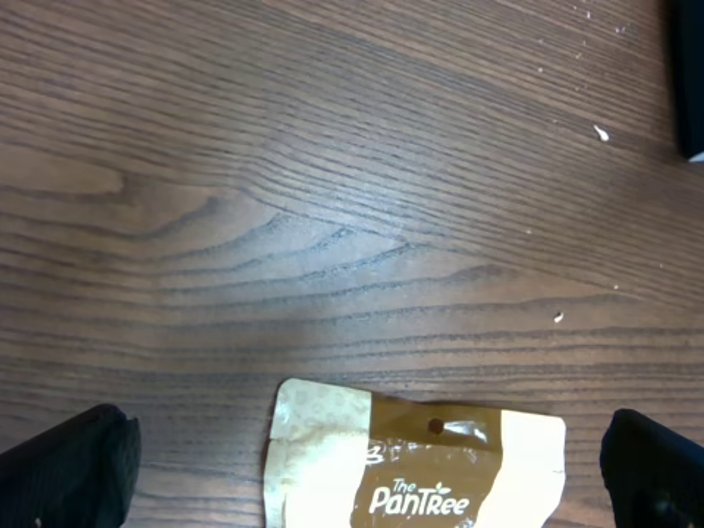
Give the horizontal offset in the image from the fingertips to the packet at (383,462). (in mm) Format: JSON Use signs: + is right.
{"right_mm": 12}
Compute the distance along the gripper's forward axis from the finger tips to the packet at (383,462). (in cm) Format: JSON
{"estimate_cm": 8.4}
